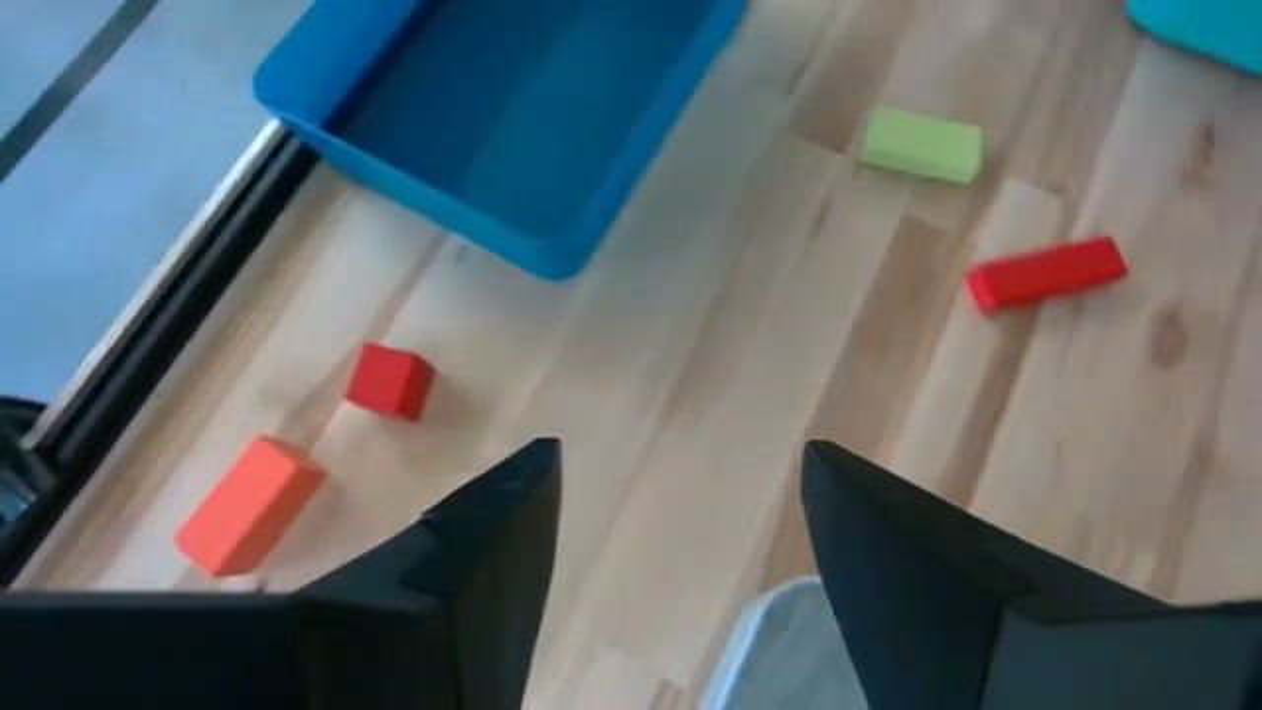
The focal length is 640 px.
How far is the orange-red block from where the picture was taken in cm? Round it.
29

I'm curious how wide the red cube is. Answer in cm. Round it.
4

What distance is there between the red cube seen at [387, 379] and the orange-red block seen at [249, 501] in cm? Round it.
8

